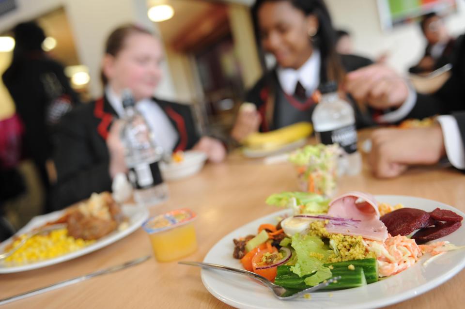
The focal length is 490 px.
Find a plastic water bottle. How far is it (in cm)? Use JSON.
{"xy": [142, 155], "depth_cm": 87.9}
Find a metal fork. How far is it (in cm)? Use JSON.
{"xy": [264, 280], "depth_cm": 47.0}
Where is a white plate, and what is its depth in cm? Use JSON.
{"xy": [274, 151], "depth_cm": 107.8}
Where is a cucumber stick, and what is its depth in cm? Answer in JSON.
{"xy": [339, 284], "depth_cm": 44.3}
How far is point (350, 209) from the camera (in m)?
0.520
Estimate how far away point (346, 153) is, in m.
0.747
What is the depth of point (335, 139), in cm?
74.7
